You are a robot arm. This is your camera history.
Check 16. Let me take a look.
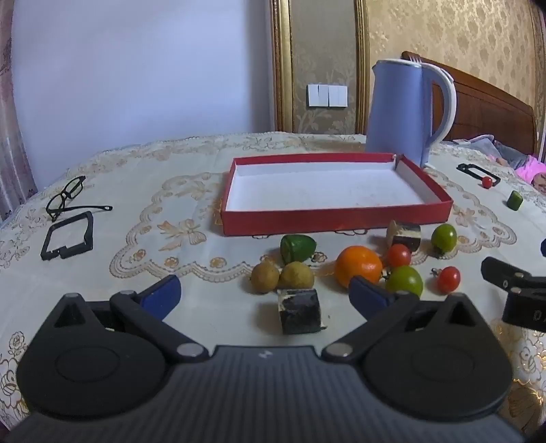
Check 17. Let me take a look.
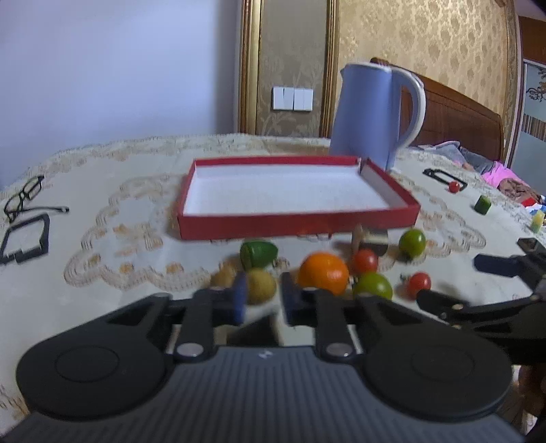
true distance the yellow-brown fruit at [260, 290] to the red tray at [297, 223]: 10.6 centimeters.
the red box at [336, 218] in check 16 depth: 28.8 centimeters.
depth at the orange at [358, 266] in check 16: 20.8 centimeters.
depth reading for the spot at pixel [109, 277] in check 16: 23.9 centimeters.
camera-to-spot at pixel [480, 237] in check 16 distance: 26.6 centimeters.
